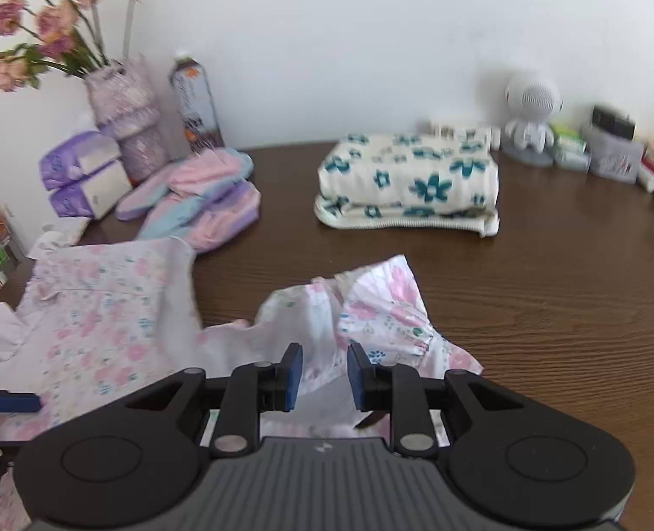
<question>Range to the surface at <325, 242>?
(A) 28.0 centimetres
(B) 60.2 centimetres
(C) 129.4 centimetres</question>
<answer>A</answer>
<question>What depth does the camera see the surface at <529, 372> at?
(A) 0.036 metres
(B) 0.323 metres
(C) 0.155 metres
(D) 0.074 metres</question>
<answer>C</answer>
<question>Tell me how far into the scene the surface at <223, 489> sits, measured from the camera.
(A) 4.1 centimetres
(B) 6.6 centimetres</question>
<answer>A</answer>
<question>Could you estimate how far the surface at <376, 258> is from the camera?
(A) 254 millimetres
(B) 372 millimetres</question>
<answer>A</answer>
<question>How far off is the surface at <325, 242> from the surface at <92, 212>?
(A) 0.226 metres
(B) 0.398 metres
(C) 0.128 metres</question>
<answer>B</answer>
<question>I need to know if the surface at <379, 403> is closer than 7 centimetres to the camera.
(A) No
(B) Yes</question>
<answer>A</answer>
